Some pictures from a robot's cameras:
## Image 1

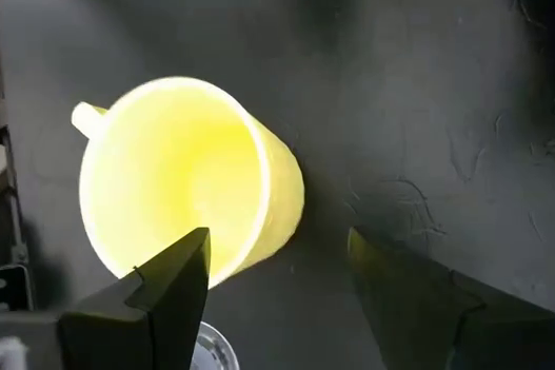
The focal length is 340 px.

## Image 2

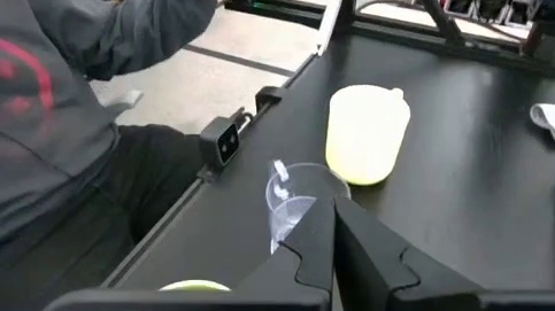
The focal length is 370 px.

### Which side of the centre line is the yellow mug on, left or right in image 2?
right

